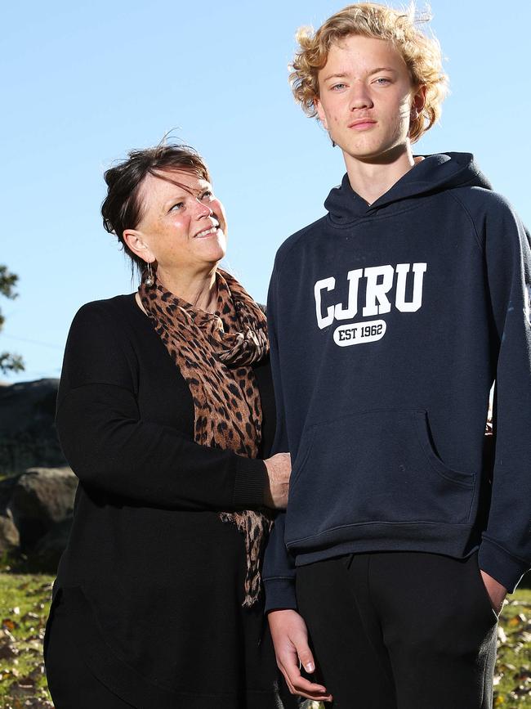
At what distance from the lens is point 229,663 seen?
10.4ft

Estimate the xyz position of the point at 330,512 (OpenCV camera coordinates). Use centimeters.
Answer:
(16, 40, 262)

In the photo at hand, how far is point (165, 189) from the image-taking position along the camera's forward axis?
365 cm

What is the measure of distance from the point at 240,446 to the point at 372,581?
946 millimetres

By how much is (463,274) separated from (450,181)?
0.93 feet

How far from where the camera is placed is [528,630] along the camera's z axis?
327 inches

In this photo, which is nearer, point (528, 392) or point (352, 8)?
point (528, 392)

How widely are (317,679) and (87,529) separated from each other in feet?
3.01

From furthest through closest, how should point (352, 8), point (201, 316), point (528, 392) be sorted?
point (201, 316) → point (352, 8) → point (528, 392)

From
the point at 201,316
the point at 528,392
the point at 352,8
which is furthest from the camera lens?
the point at 201,316

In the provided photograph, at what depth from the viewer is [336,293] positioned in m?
2.79

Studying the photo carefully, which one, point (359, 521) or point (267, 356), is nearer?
point (359, 521)

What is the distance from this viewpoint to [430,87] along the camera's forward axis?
9.88 feet

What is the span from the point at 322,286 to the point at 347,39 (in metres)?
0.70

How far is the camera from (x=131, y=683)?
3.10 m

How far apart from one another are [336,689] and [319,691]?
0.09 meters

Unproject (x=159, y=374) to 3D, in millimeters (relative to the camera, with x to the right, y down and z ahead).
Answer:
(-346, 67, 3391)

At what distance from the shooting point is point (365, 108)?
278 cm

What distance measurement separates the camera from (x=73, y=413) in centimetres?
326

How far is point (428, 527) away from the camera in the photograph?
2.47m

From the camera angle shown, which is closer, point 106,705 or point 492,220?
point 492,220

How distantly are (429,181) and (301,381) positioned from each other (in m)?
0.65

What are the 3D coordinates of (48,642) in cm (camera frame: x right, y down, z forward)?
(-69, 92, 330)
